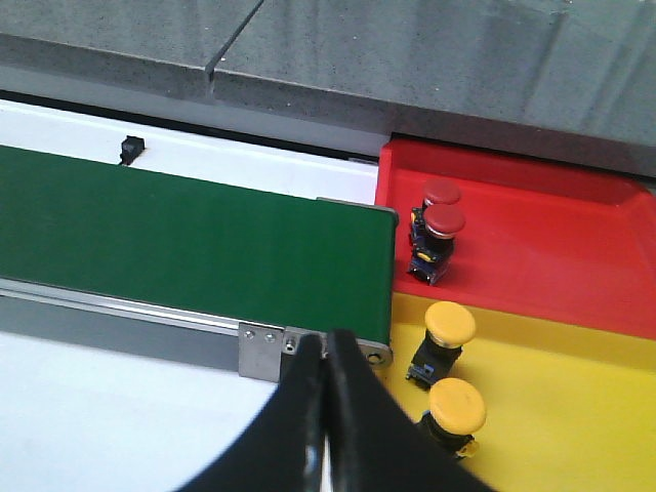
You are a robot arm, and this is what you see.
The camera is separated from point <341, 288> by 15.7 in.
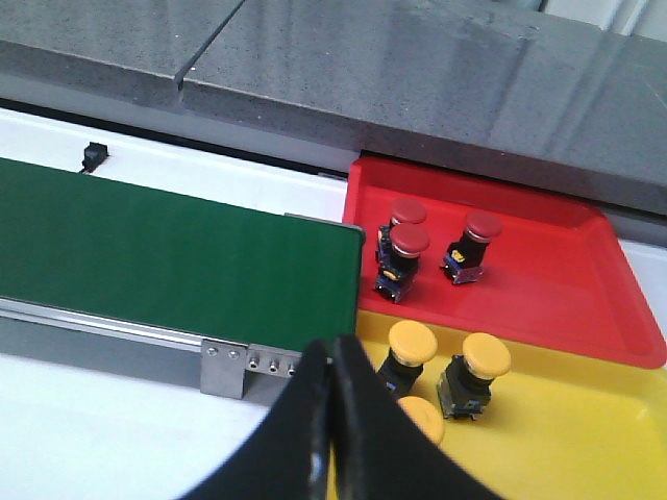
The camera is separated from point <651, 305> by 23.0 in.
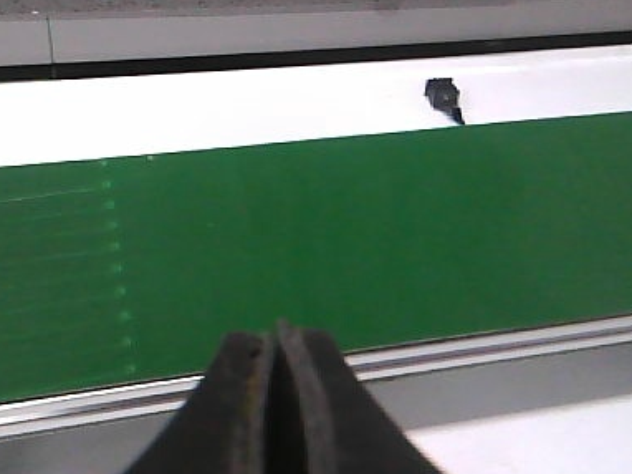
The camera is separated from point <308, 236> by 16.2 in.
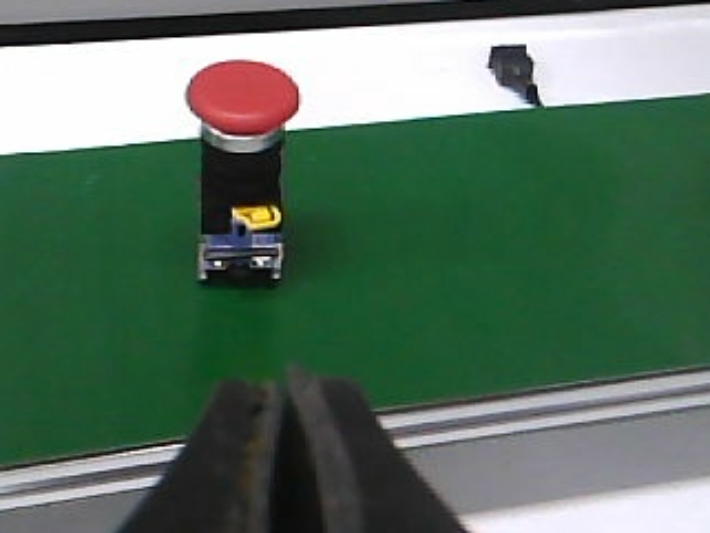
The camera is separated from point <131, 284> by 15.3 in.
